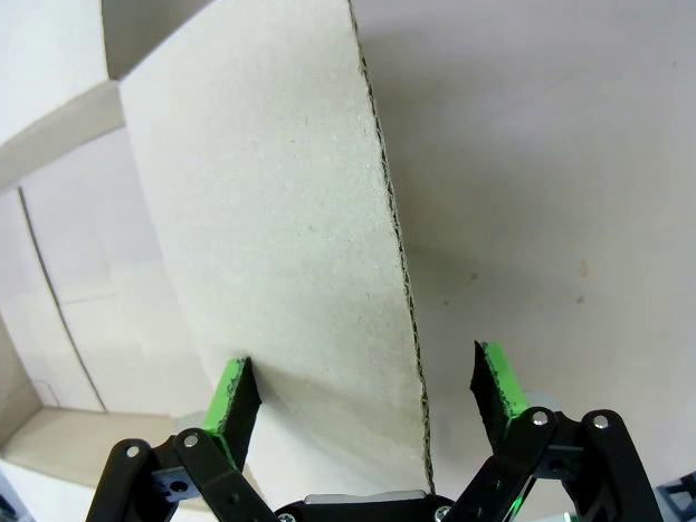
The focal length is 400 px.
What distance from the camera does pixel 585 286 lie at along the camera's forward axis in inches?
9.70

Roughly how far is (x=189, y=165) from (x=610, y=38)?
0.25 metres

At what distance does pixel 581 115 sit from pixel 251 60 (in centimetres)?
20.5

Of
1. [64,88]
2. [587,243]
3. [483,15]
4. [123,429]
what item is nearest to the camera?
[64,88]

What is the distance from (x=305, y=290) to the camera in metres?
0.12

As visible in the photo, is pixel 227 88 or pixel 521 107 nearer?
pixel 227 88

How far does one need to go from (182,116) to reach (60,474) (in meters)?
0.34

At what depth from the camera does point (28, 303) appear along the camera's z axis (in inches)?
12.46

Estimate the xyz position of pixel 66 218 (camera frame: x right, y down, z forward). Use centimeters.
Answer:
(-23.1, -3.6, 27.9)

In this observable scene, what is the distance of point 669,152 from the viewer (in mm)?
207

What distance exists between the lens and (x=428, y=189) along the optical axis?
9.50 inches

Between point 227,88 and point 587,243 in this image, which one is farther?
point 587,243

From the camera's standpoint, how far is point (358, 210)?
0.11 metres

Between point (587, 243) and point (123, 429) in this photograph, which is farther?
point (123, 429)

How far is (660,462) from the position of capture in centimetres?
29.1

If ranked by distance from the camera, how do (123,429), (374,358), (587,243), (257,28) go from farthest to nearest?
(123,429) > (587,243) > (374,358) > (257,28)

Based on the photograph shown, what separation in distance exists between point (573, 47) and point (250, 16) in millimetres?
202

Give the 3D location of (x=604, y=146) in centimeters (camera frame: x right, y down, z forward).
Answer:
(16.2, -7.3, 21.5)

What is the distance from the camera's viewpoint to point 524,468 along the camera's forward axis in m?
0.08

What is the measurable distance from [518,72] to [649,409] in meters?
0.30

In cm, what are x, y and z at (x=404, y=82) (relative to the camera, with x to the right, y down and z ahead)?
(3.3, -10.5, 22.2)

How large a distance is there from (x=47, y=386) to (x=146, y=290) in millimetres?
228

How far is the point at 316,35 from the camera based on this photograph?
0.308 feet
